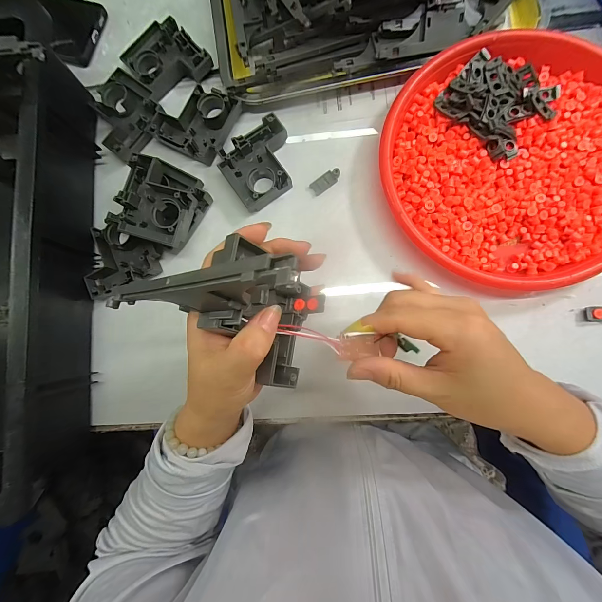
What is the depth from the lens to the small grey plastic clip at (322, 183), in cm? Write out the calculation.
Edge pixels: (311, 191), (340, 170)
True span parallel to the image plane: about 3.9 cm
Apparent span = sqrt((340 - 311)^2 + (191 - 170)^2) = 36 px
Focal length: about 290 px
Distance = focal length * true span / apparent span = 290 * 3.9 / 36 = 31.4 cm
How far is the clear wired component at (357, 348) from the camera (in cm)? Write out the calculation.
Edge pixels: (338, 347), (380, 347)
True span parallel to the image plane: about 2.7 cm
Apparent span = 380 - 338 = 42 px
Distance = focal length * true span / apparent span = 290 * 2.7 / 42 = 18.6 cm
